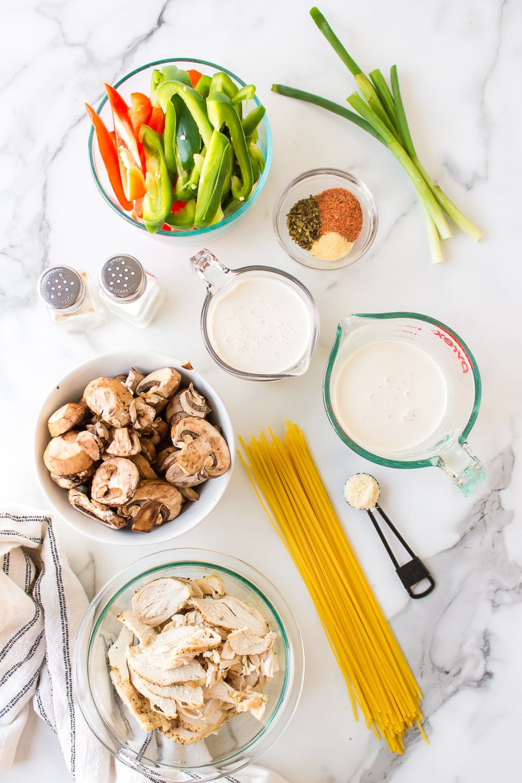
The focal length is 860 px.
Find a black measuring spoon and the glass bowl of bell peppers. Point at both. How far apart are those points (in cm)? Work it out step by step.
Black measuring spoon: at (369, 504), depth ≈ 64.3 cm
Glass bowl of bell peppers: at (181, 149), depth ≈ 60.7 cm
Offset in the image plane ≈ 28.9 cm
Depth offset = 64.3 - 60.7 = 3.6 cm
Distance = √(offset in the image plane² + depth offset²) = √(28.9² + 3.6²) = 29.1 cm
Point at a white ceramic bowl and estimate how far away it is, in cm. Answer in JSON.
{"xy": [75, 392], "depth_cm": 60.9}
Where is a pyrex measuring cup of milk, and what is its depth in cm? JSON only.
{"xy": [405, 394], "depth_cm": 63.5}
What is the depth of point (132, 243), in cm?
68.1
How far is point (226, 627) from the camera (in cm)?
58.4
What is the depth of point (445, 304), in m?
0.678
